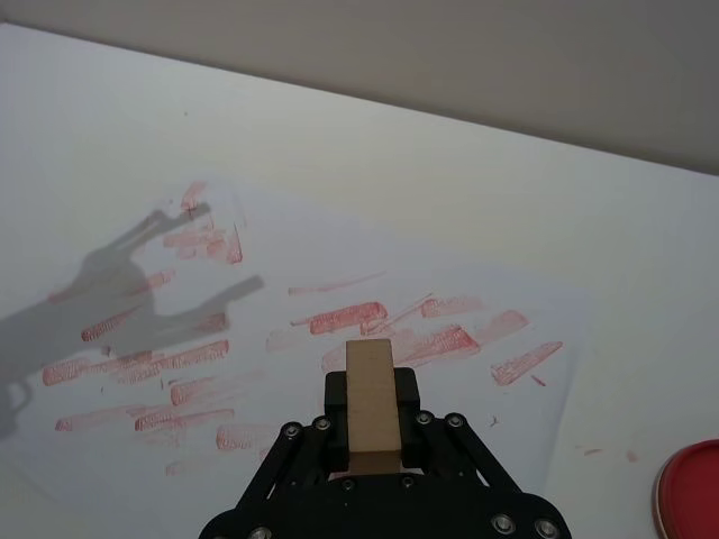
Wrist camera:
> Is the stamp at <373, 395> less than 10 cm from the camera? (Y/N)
N.
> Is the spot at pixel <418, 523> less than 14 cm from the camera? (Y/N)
Y.
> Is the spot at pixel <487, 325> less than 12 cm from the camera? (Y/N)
N.
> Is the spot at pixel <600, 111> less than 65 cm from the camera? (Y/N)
Y.
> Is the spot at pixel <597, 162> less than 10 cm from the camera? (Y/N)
N.
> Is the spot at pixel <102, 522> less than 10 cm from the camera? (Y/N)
N.
